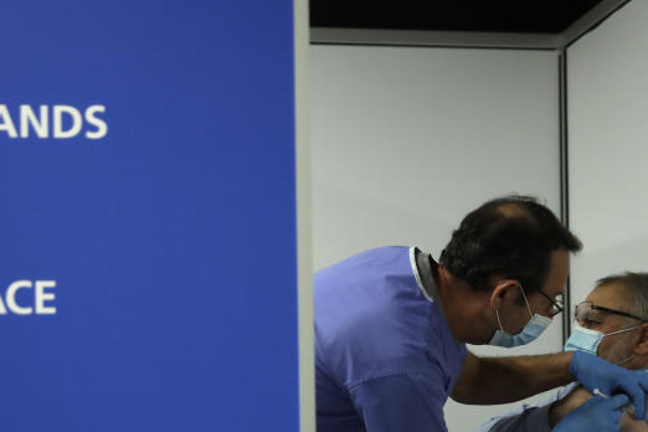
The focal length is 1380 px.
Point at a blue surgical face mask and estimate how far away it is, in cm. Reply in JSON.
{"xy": [591, 339], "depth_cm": 271.7}
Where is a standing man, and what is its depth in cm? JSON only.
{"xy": [432, 363], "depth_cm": 232.2}
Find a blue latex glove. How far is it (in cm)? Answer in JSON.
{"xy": [621, 381], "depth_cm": 250.0}
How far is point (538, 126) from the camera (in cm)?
329.8
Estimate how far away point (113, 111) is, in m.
1.687
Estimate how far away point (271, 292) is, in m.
1.694
